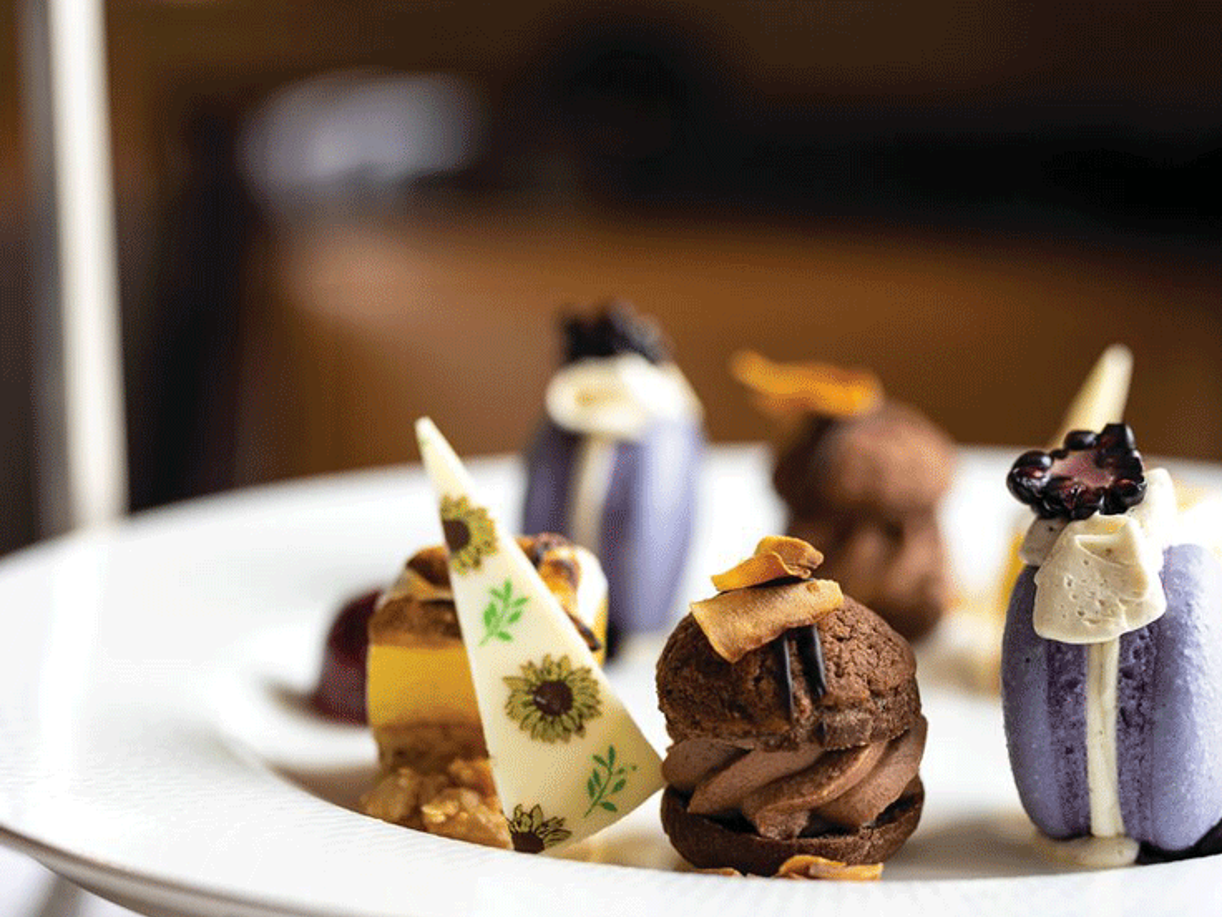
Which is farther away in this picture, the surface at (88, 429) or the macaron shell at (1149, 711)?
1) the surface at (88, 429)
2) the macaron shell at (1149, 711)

1)

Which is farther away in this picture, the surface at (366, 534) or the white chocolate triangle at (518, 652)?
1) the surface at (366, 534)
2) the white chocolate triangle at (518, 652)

1)

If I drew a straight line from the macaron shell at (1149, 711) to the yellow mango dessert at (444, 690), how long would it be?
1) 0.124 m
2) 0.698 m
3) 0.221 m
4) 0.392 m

1)

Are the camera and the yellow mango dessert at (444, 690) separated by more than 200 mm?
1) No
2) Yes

2)

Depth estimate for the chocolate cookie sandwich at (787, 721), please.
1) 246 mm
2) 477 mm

2)

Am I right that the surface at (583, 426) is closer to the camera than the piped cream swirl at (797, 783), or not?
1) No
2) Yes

1)

